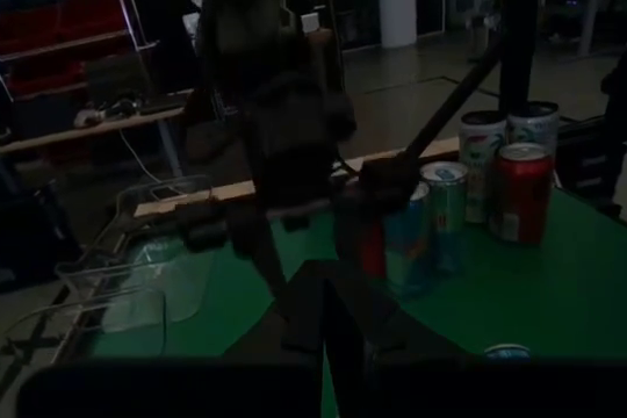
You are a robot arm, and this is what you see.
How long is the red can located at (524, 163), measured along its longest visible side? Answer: 127 mm.
